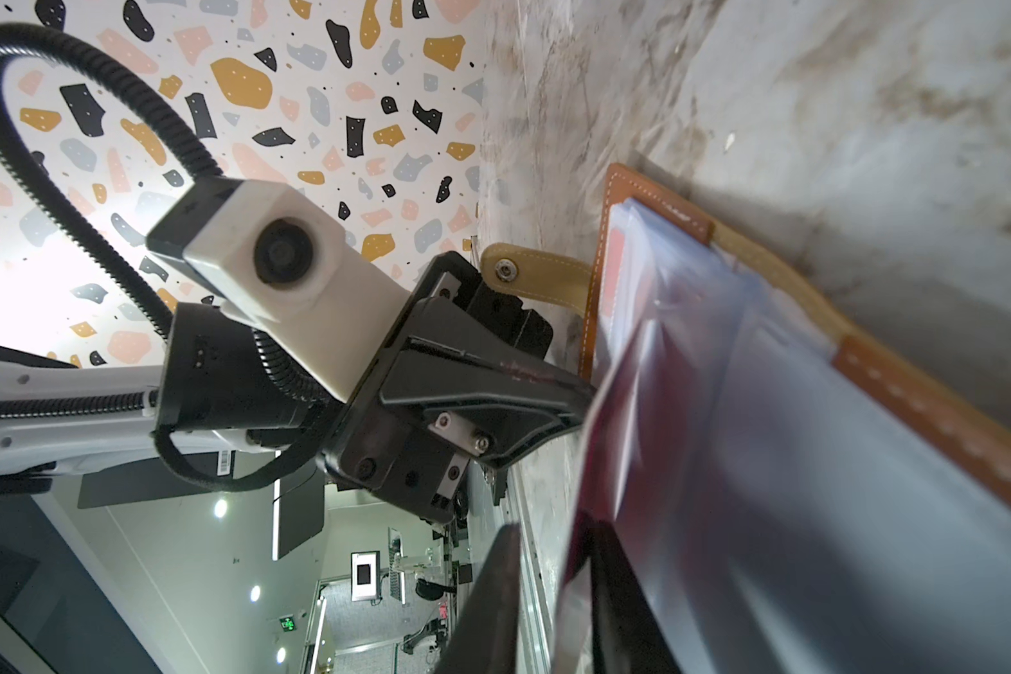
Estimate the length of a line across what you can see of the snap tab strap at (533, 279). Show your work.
Real span: about 1.9 cm
Edges: (528, 298), (542, 251)
Span in pixels = sqrt((542 - 528)^2 + (298 - 251)^2) = 49 px
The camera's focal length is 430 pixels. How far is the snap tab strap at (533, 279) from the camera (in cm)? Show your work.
Distance from the camera = focal length * real span / span in pixels = 430 * 1.9 / 49 = 16.7 cm
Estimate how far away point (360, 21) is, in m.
0.55
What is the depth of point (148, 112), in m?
0.12
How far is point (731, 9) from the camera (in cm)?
9.4
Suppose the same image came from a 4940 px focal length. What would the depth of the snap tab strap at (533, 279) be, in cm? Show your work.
Distance from the camera = focal length * real span / span in pixels = 4940 * 1.9 / 49 = 191.6 cm
